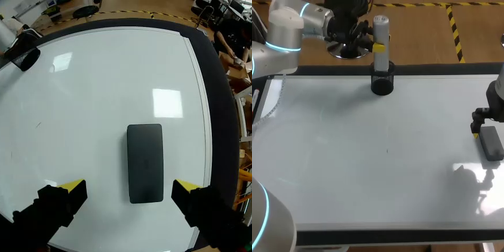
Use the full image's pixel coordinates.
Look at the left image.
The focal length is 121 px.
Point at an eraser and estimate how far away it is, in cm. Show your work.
Position in the image: (144, 162)
Opposite edges: (127, 164), (163, 163)
Size in the image = sqrt((163 - 127)**2 + (164 - 163)**2) = 36 px
Actual size ~ 4.7 cm
Distance from the camera = focal length * actual size / size in the image = 121 * 4.7 / 36 = 15.8 cm
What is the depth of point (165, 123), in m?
0.197
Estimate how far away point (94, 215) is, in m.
0.185
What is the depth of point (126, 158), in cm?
19.2
